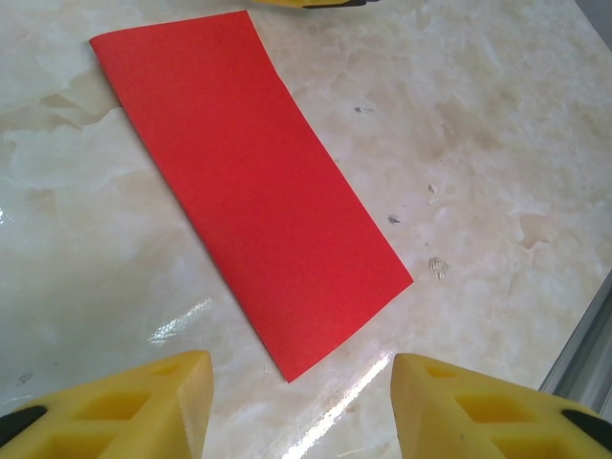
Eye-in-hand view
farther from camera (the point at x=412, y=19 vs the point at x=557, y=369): the point at x=412, y=19
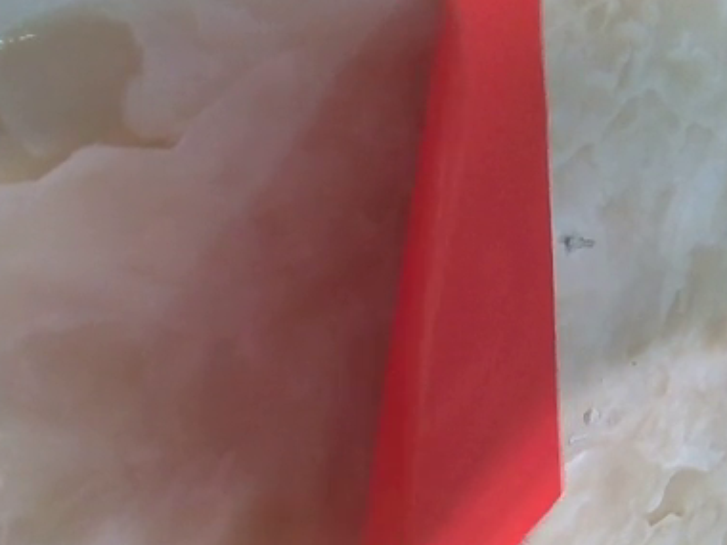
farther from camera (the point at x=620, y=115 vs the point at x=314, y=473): the point at x=620, y=115
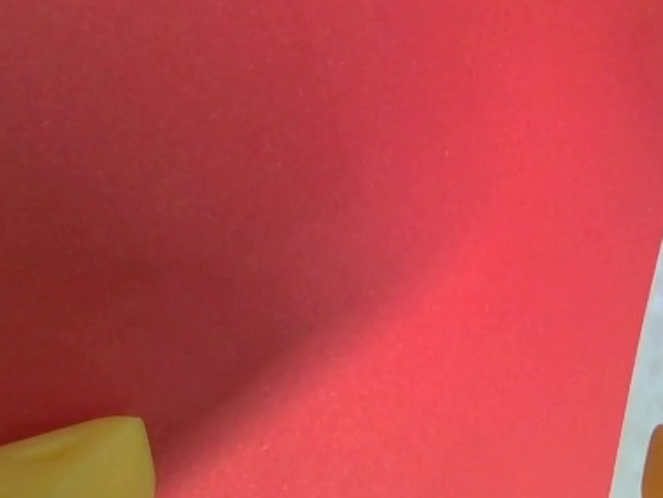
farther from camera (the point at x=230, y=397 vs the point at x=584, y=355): the point at x=584, y=355
